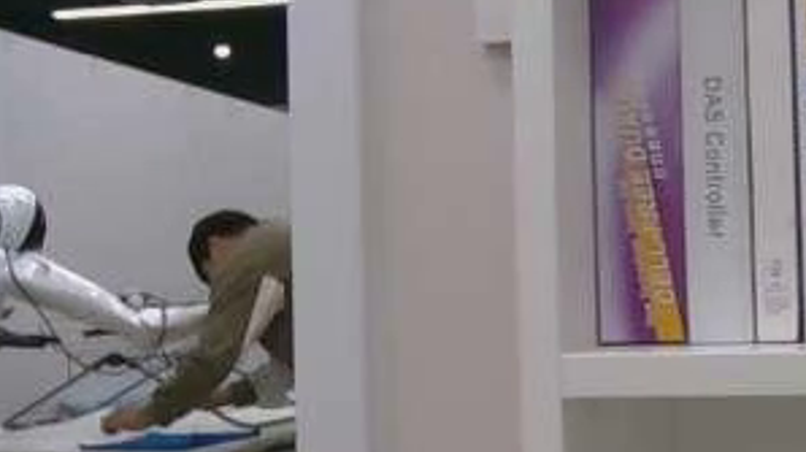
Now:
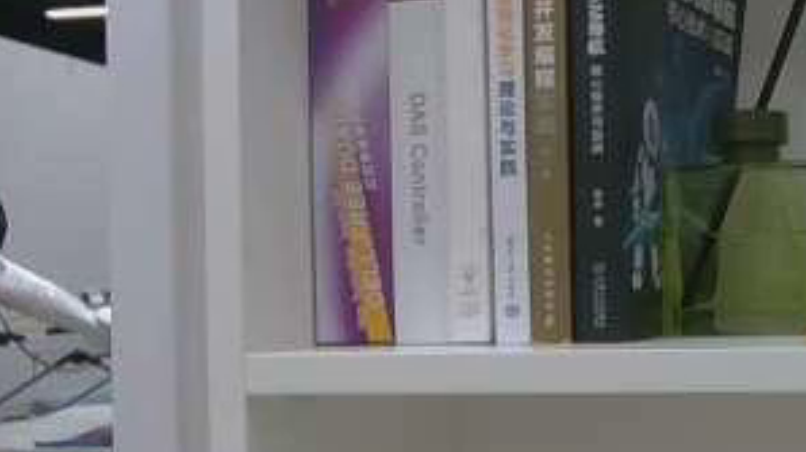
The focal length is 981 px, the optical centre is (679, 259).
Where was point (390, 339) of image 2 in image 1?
[683, 339]
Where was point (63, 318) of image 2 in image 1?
[106, 319]
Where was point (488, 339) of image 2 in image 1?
[796, 338]
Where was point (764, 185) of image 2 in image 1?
out of view
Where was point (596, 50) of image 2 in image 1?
out of view
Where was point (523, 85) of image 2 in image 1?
out of view
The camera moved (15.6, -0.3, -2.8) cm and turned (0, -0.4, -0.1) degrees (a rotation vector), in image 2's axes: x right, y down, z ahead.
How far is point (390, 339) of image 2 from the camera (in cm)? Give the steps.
Same point in image 1: (683, 339)
Lens distortion: small
Corrected for the turn = (683, 339) rotated by (0, 0.4, 0.1) degrees = (690, 339)
Disparity in x = 690 - 390 = 300 px
Pixels from centre = 690 - 679 = 11 px
Depth = (focal length * move right - pixels from centre * move ahead) / disparity = (981 * 15.6 - 11 * (-2.8)) / 300 = (15303.6 - (-30.8)) / 300 = 15334.4 / 300 = 51.1 cm
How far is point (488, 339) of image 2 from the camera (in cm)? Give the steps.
Same point in image 1: (796, 338)
Lens distortion: small
Corrected for the turn = (796, 338) rotated by (0, 0.4, 0.1) degrees = (803, 338)
Disparity in x = 803 - 488 = 315 px
Pixels from centre = 803 - 679 = 124 px
Depth = (focal length * move right - pixels from centre * move ahead) / disparity = (981 * 15.6 - 124 * (-2.8)) / 315 = (15303.6 - (-347.2)) / 315 = 15650.8 / 315 = 49.7 cm
